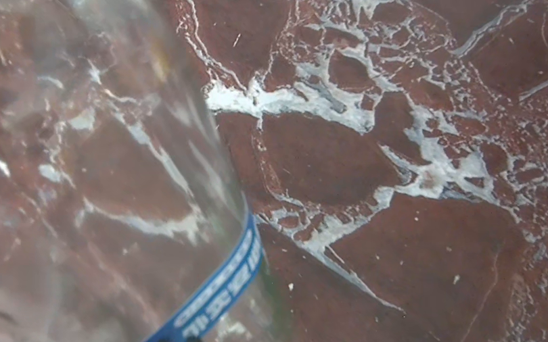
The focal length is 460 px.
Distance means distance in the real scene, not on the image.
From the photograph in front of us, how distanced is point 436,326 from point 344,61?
135mm

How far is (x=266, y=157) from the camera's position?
0.253 meters

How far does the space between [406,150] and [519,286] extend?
0.082 m

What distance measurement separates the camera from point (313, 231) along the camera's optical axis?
0.833ft

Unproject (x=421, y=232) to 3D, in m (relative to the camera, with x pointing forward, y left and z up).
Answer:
(0.268, -0.073, -0.028)

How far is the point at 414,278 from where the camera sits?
0.264 metres

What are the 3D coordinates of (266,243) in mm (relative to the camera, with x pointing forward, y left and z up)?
(247, 6, -33)

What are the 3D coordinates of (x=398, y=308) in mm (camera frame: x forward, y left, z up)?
(260, -58, -62)

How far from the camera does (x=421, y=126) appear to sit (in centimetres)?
27.7

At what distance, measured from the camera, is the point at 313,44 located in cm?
26.9

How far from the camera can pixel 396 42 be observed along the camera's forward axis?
282mm

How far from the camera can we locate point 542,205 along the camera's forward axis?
28.7cm

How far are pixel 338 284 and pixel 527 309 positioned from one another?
9.6 cm

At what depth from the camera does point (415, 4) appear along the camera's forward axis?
0.947ft

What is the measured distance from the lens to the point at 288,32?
0.266m

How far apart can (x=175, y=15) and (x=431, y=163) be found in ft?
0.530
